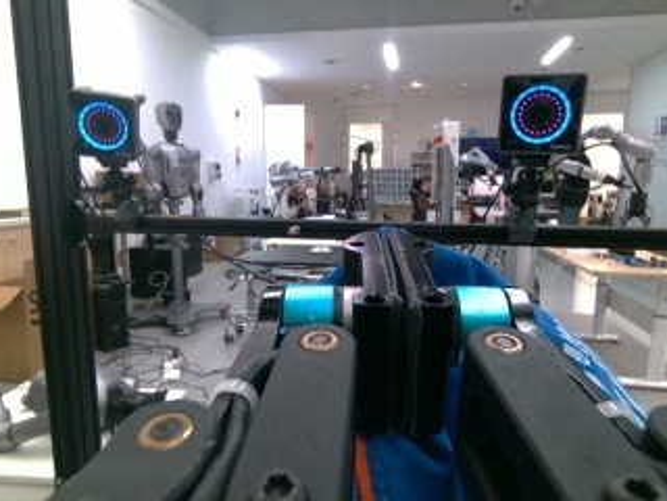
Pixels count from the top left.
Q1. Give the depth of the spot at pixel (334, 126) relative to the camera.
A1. 5.92 m.

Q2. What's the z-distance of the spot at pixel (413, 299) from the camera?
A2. 0.09 m.

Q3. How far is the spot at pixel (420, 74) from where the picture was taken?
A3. 5.93 m.

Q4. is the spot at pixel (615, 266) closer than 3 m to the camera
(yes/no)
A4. Yes.

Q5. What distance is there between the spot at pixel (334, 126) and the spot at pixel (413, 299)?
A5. 6.06 m.

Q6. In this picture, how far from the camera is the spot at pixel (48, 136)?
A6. 0.99 m.

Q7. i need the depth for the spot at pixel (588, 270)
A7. 2.33 m.

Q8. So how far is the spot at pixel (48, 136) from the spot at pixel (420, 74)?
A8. 5.64 m.

